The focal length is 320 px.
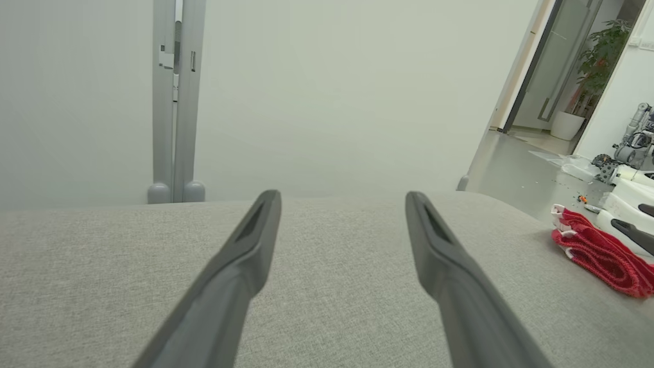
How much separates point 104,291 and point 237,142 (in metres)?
0.490

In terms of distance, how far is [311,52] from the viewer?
2.185ft

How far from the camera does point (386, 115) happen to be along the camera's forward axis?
0.845 meters

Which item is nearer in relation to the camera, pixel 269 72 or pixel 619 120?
pixel 269 72

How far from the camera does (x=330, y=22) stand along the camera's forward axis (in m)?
0.658

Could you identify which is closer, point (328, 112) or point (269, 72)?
point (269, 72)

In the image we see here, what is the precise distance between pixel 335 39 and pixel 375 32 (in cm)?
10.6

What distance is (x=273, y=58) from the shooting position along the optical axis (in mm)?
634

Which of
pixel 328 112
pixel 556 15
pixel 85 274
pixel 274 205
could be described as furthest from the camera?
pixel 556 15

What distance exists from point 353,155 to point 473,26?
19.33 inches

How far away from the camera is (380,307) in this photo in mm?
259

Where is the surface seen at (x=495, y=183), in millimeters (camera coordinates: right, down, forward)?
(1136, -5, 2076)

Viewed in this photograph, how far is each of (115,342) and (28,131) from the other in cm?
50.3

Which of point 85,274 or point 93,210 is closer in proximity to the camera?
point 85,274

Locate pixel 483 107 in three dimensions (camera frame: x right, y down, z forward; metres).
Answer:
(0.527, -0.258, 1.039)

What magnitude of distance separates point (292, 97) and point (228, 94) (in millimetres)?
140

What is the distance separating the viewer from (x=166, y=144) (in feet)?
2.000

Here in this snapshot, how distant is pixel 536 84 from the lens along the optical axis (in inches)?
161.48

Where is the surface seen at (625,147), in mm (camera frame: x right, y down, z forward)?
(2897, -357, 2885)

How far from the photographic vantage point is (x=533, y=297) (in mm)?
322

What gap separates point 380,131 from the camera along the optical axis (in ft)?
2.827

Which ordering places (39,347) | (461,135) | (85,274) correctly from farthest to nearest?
(461,135)
(85,274)
(39,347)

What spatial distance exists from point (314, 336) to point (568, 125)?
5.394 m
